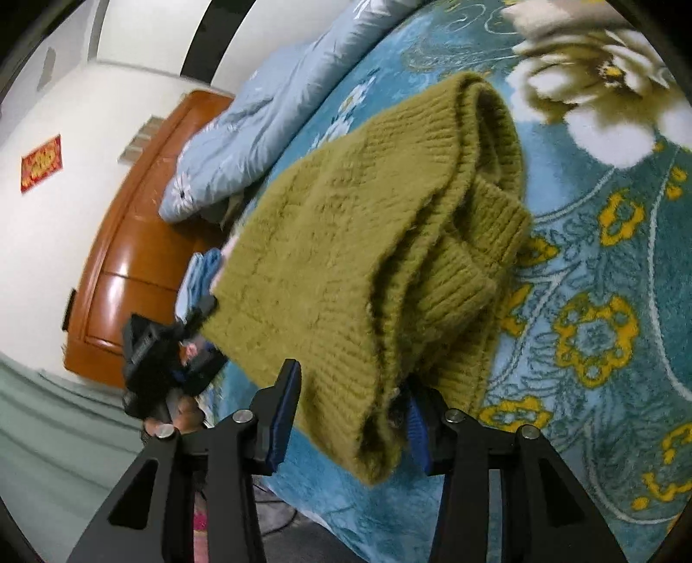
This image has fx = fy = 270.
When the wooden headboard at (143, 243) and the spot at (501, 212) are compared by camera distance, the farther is the wooden headboard at (143, 243).
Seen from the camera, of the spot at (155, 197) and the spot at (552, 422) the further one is the spot at (155, 197).
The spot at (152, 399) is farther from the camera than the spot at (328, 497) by six centimetres.
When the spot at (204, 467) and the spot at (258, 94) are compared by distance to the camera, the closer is the spot at (204, 467).
